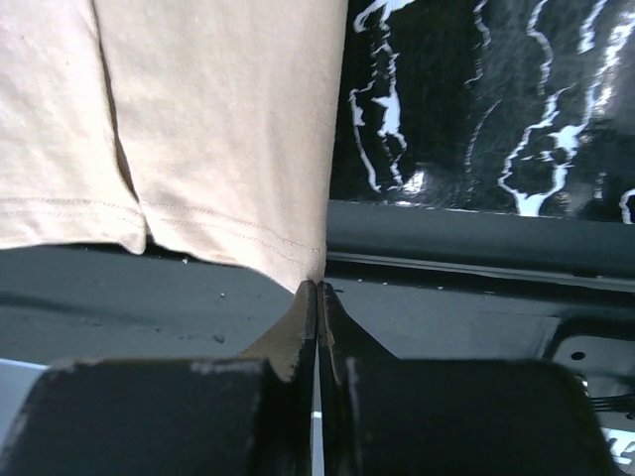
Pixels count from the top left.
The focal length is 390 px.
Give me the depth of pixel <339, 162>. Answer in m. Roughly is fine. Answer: 0.16 meters from the camera.
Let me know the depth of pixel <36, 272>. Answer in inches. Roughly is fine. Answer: Maybe 9 inches.
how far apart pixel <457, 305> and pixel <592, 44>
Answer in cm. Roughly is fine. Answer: Around 12 centimeters, point to point.
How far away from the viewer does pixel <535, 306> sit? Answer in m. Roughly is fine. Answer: It's 0.19 meters away.
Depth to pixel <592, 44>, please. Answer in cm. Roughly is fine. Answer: I'd say 12 centimeters.
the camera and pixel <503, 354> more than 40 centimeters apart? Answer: nope
